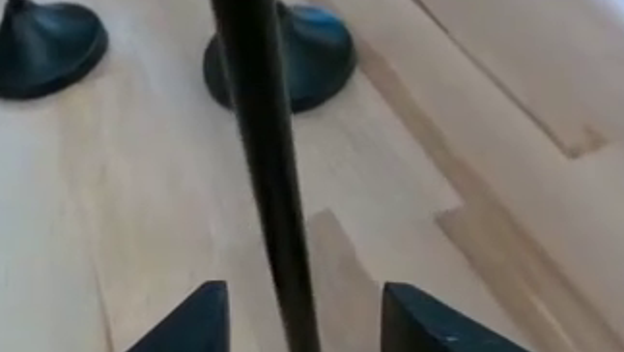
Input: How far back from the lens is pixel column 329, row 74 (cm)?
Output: That's 27.3 cm.
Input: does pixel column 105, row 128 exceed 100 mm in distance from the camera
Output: yes
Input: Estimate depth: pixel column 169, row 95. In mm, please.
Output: Looks like 284 mm.
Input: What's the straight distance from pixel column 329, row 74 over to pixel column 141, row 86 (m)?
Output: Looks like 0.088 m.
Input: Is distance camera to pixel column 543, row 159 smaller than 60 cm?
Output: yes
